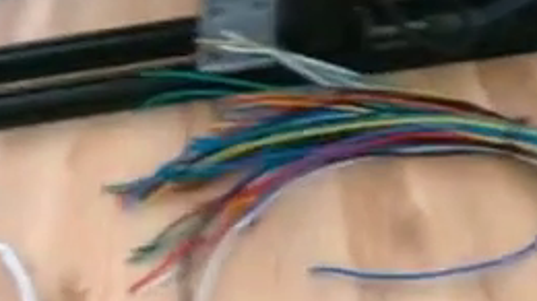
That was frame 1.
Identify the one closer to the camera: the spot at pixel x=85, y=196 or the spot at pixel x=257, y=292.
the spot at pixel x=257, y=292
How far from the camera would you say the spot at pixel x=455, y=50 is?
17.0 inches
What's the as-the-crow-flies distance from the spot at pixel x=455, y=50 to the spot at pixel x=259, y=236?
7.1 inches
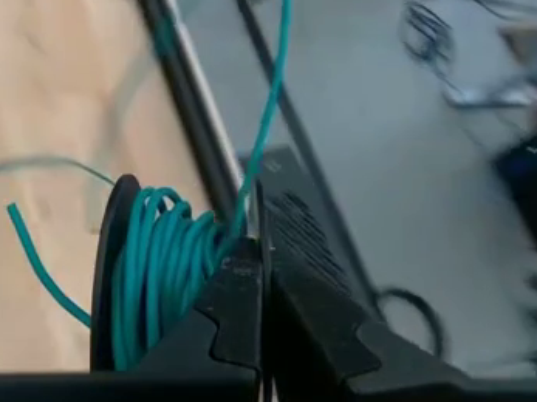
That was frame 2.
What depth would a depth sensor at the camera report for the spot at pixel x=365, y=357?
2.5 inches
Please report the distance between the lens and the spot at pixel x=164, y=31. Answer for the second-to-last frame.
19.3 inches
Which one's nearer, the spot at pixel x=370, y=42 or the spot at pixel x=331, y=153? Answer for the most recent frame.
the spot at pixel x=331, y=153
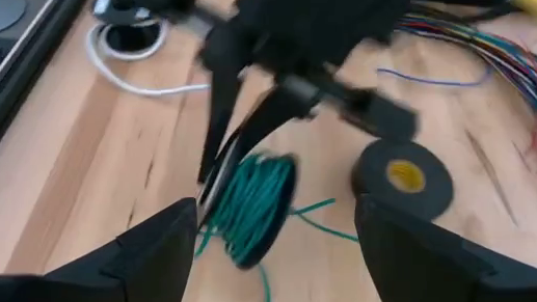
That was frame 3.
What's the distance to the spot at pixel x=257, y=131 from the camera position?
7.5 inches
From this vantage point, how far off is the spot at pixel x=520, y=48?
15.0 inches
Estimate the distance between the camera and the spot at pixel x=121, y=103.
12.0 inches
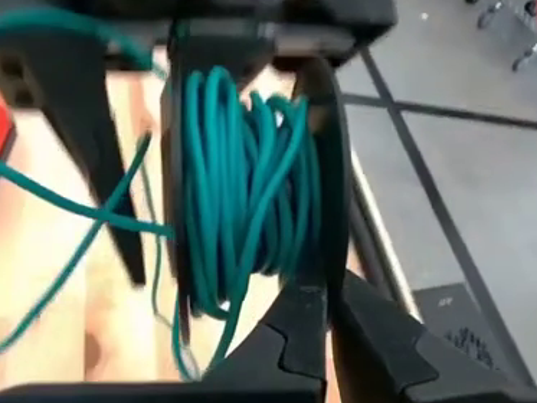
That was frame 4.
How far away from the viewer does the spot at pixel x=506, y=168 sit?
78.1 inches
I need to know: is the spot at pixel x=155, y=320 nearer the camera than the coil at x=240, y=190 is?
no
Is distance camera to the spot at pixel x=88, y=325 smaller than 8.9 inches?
no
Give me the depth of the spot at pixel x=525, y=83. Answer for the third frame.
14.8 inches
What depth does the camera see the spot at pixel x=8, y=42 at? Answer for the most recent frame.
4.9 inches
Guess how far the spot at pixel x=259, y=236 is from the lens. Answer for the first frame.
14.3 inches
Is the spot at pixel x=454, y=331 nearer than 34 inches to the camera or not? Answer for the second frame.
no
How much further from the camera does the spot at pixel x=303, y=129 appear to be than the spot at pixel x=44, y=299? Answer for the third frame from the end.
54.6 inches
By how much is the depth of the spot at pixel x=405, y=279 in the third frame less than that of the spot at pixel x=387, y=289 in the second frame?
59.4 inches
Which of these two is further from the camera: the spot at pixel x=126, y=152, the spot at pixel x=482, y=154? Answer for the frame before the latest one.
the spot at pixel x=482, y=154
